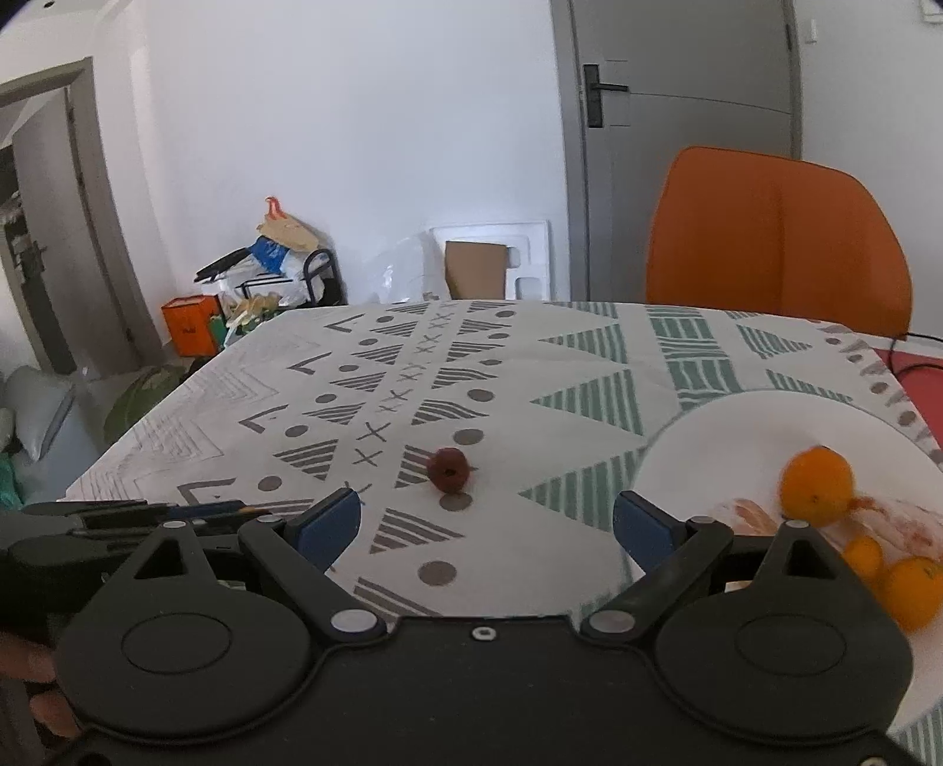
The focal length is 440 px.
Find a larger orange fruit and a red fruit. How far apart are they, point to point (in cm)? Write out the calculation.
Larger orange fruit: at (817, 485), depth ≈ 16.5 cm
Red fruit: at (447, 466), depth ≈ 23.8 cm
Offset across the image ≈ 18.1 cm
Depth offset = 23.8 - 16.5 = 7.3 cm
Distance = sqrt(offset across the image^2 + depth offset^2) = sqrt(18.1^2 + 7.3^2) = 19.5 cm
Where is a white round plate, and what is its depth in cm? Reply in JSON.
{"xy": [725, 451], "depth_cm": 21.0}
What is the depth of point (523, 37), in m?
1.15
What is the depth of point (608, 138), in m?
1.29
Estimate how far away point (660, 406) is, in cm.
28.0
